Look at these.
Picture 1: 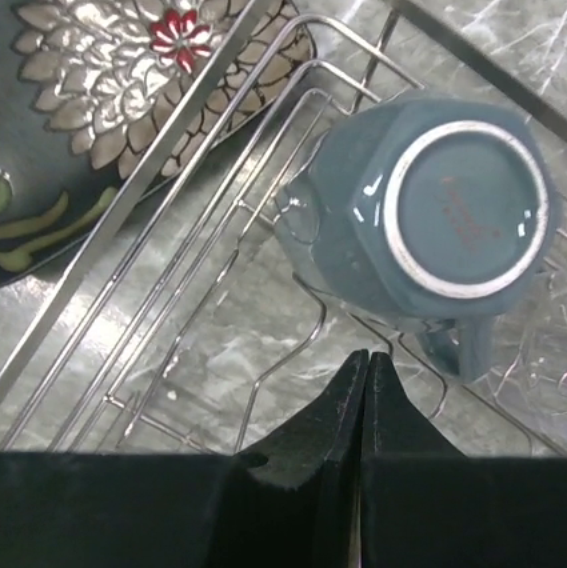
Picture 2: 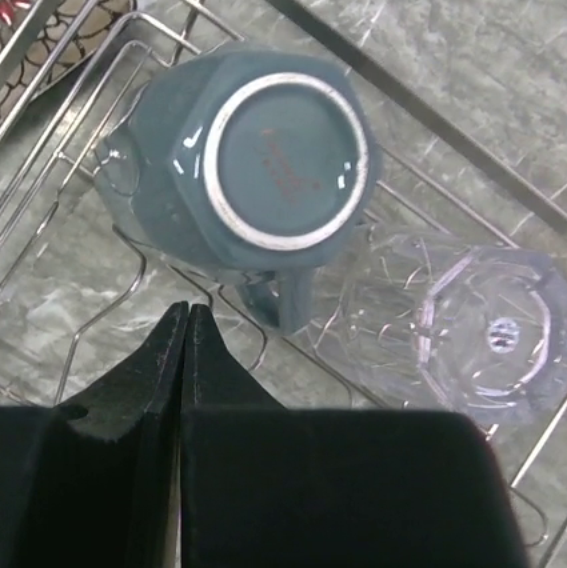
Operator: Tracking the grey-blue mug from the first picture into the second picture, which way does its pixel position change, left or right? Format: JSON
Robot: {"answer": "left"}
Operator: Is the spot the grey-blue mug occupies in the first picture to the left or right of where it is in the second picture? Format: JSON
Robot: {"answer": "right"}
